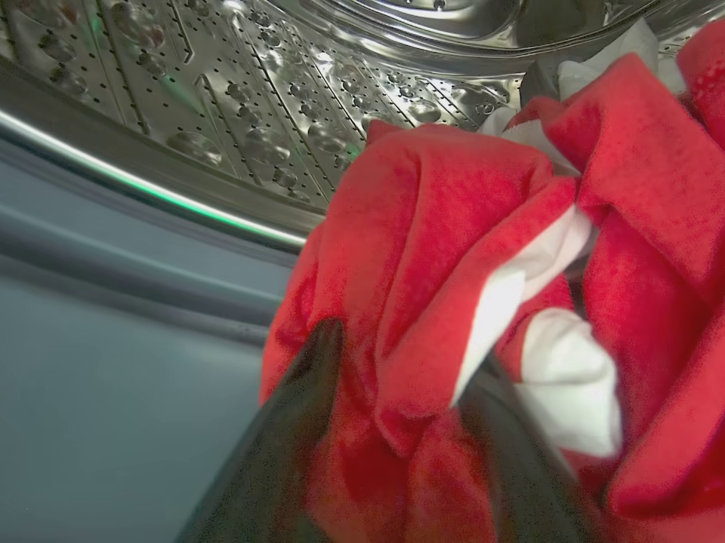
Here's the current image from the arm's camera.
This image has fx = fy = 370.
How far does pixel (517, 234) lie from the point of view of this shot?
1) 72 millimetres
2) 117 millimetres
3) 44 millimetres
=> 1
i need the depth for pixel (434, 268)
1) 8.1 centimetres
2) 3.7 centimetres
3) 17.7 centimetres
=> 1
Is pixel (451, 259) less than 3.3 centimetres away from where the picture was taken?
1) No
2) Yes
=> 1
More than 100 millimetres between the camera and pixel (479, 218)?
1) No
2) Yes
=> 1
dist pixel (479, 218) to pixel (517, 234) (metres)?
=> 0.011 metres
